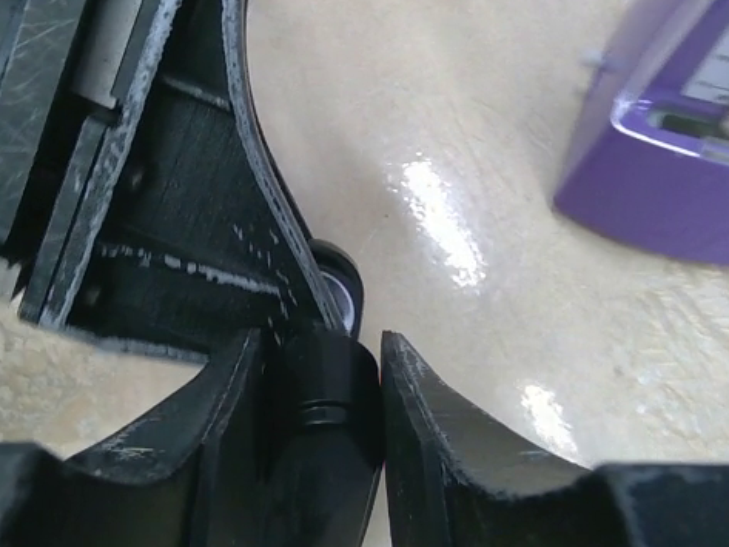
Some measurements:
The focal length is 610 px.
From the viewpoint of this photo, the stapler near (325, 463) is 120 mm away.
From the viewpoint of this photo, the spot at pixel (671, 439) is 252 mm away.
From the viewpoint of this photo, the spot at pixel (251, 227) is 140 mm away.
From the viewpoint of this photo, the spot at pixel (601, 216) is 257 mm away.
